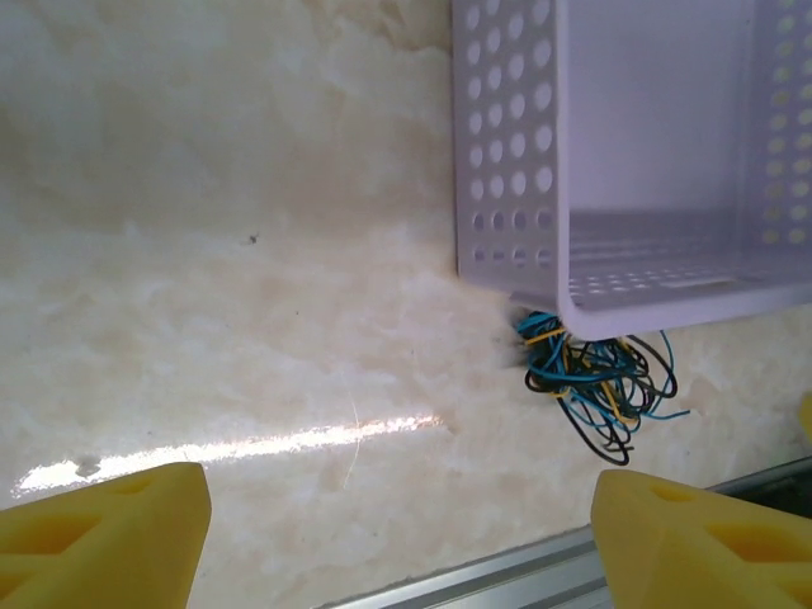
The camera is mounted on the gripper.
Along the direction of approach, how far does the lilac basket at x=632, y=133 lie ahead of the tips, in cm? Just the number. 24.2
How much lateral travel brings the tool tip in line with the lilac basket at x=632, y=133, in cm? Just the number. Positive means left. -13.7
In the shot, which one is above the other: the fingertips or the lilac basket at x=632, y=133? the lilac basket at x=632, y=133
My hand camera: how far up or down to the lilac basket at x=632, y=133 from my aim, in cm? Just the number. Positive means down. -3.6
